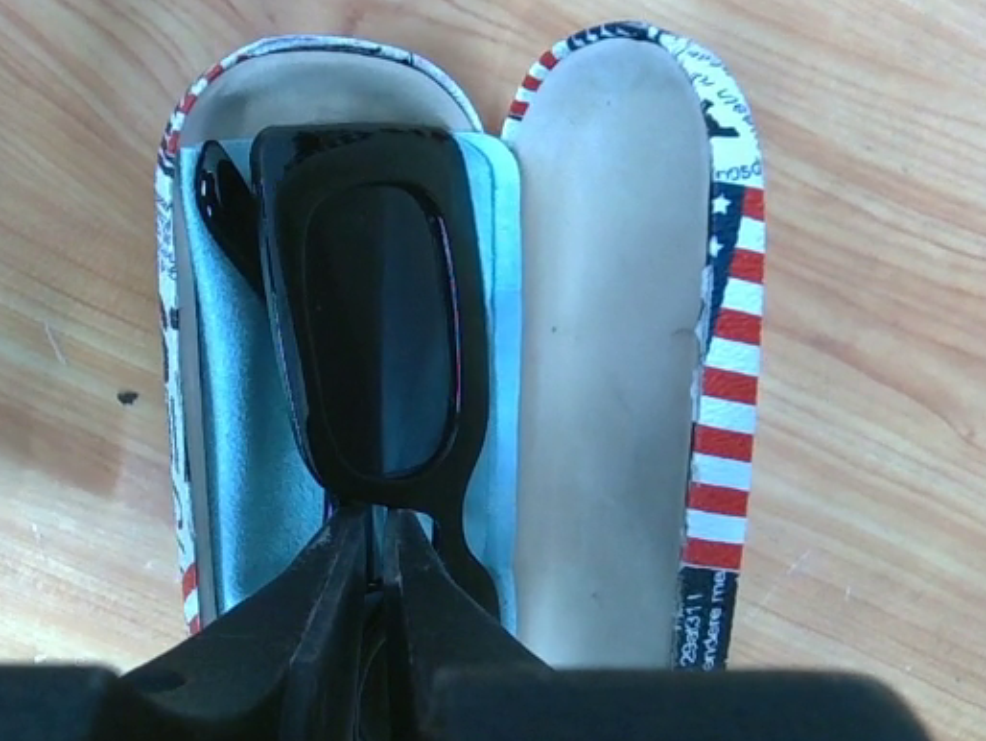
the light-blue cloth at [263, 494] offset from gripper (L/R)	Left by 1.9 cm.
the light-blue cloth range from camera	14.4 cm.
